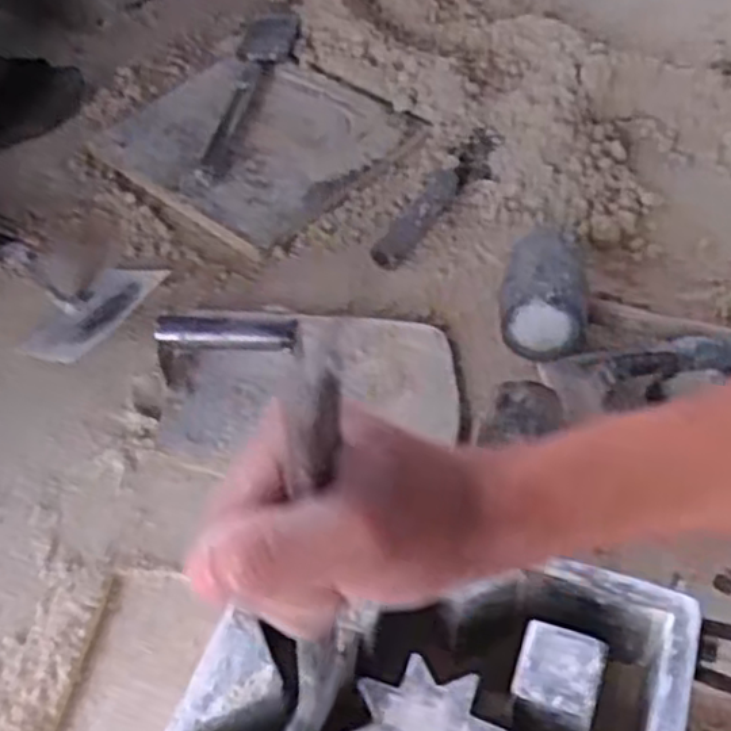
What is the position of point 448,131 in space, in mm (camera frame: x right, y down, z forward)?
(85, -237, 900)

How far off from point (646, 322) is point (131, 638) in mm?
458

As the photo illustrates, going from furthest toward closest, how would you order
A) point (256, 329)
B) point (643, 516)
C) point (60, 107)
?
point (60, 107) > point (256, 329) > point (643, 516)

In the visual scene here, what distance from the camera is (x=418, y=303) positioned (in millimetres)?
770

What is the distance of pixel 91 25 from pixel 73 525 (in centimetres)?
67.2

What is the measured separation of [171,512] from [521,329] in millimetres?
295

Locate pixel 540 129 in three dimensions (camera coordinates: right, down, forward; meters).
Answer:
(0.173, -0.233, 0.874)

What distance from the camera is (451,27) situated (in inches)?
40.01

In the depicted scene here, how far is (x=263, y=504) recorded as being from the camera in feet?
0.868

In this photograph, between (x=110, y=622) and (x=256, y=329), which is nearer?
(x=110, y=622)

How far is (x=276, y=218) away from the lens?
2.680 ft

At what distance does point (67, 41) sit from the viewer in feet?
3.329

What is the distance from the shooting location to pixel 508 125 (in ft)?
2.952

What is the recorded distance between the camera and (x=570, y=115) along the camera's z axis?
2.871 ft

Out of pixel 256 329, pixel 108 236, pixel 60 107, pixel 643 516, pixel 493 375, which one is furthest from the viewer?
pixel 60 107

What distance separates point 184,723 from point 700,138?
764mm

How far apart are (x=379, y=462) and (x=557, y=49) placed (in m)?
0.811

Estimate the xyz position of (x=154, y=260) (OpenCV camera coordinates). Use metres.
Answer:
(-0.188, -0.094, 0.798)

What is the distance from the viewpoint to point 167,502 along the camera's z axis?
64.8 centimetres

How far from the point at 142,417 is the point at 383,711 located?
13.51 inches

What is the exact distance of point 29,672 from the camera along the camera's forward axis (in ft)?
1.881

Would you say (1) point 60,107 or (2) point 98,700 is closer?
(2) point 98,700

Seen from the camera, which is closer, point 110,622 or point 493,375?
point 110,622
